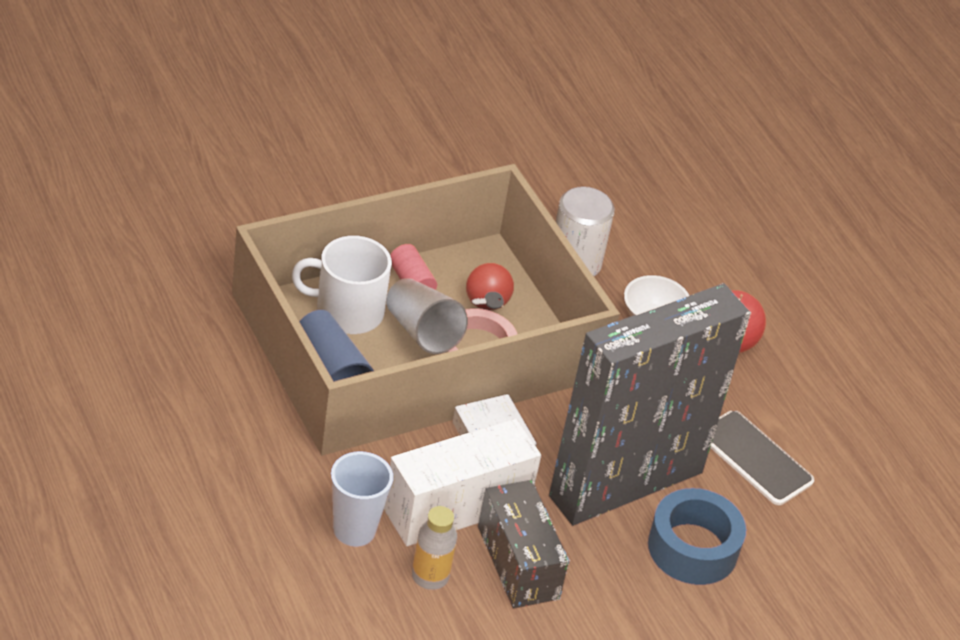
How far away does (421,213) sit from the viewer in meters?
2.972

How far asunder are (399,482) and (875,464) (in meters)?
0.643

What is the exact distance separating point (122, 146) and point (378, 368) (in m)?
0.535

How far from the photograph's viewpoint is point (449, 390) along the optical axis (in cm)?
277.4

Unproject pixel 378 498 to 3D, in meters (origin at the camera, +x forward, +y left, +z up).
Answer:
(2.589, 0.118, -0.207)

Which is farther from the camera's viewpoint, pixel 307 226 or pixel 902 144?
pixel 902 144

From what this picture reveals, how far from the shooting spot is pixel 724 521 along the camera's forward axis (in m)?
2.712

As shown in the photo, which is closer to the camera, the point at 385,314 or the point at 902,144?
the point at 385,314

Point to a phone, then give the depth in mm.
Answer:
(759, 459), 2829 mm

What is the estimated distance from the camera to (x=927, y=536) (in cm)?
278.4

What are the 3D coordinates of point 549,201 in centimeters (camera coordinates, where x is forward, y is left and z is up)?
(313.9, -9.8, 16.7)

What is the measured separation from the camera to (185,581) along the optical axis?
101.84 inches

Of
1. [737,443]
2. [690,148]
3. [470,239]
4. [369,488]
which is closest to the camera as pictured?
[369,488]

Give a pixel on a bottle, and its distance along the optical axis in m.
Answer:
[435, 549], 2.572 m

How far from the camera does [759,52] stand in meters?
3.449

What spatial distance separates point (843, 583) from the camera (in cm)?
271.3

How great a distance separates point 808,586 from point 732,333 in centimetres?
33.4

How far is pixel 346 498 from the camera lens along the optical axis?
2585 mm

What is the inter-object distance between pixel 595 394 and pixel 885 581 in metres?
0.456
